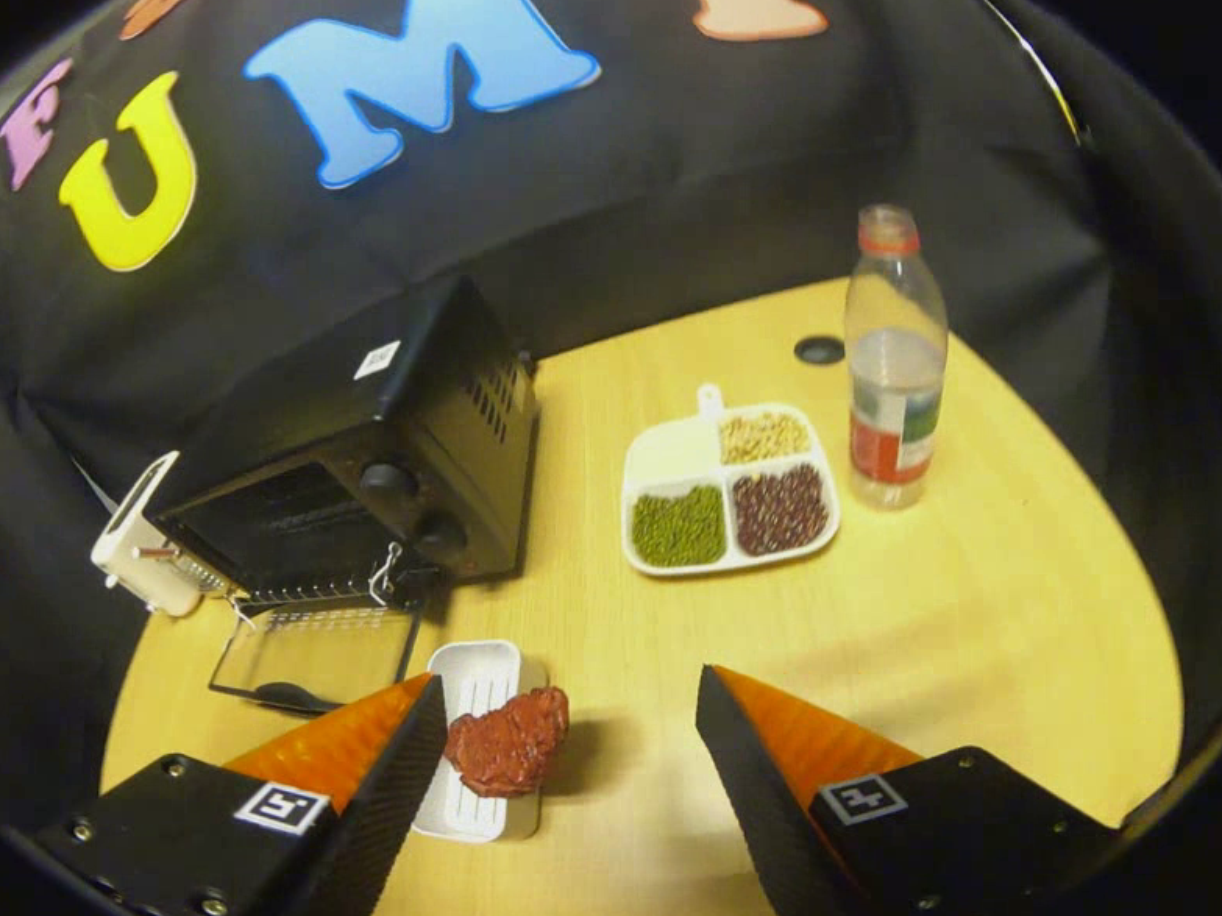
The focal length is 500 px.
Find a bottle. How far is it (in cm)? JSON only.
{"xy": [895, 311], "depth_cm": 19.1}
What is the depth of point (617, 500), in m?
0.408
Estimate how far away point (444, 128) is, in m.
0.393
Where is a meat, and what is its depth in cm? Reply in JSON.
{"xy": [506, 740], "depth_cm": 21.8}
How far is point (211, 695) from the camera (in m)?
0.438
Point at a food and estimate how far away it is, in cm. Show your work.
Position in the image: (679, 521)
Edge pixels: (630, 529), (722, 522)
Span in the image = √((722 − 630)² + (529 − 522)²) = 92 px
Physical span ≈ 6.7 cm
Depth = focal length × physical span ÷ span in the image = 500 × 6.7 ÷ 92 = 36.4 cm
